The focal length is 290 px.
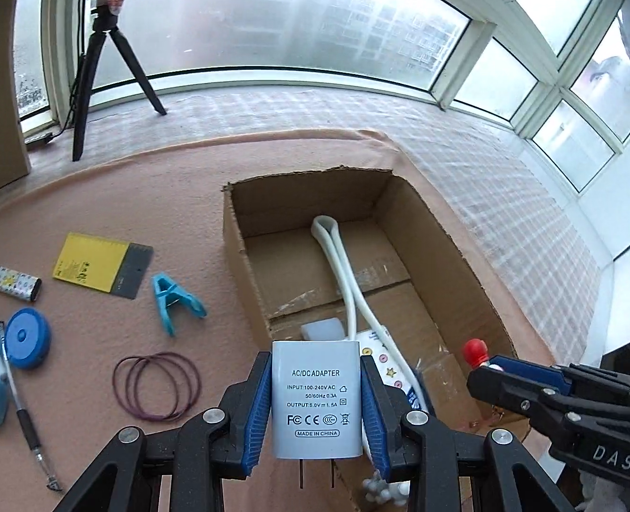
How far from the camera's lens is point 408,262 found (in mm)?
268

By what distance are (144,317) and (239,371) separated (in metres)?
0.081

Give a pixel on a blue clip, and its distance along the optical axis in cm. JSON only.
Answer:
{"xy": [175, 300], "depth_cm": 19.0}

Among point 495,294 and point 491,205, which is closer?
point 495,294

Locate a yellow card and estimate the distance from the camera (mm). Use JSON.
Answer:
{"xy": [90, 260], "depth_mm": 191}

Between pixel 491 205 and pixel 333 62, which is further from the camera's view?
pixel 333 62

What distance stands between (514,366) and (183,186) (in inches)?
12.32

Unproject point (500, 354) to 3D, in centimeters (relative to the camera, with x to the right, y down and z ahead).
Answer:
(15.1, 7.6, 19.0)

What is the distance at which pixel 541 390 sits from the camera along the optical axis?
0.090 m

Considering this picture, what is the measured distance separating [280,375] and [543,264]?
0.525m

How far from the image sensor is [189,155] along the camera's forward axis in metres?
0.294

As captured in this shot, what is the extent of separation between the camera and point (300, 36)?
17.16 inches

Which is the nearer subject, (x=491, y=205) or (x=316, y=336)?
(x=316, y=336)

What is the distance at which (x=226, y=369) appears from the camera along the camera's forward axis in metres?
0.181

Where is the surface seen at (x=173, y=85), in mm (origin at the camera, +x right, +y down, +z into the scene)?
(-227, -285, 373)

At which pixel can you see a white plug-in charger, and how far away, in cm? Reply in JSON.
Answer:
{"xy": [315, 399], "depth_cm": 9.2}

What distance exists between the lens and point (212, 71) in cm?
41.4

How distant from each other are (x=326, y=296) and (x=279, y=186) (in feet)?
0.309

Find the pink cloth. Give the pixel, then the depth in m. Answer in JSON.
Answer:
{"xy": [102, 208], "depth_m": 0.223}

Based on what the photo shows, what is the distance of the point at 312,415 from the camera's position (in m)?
0.090

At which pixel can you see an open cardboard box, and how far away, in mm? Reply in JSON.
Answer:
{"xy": [239, 246], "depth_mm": 166}

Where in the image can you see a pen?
[28, 430]

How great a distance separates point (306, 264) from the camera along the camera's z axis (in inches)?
9.55
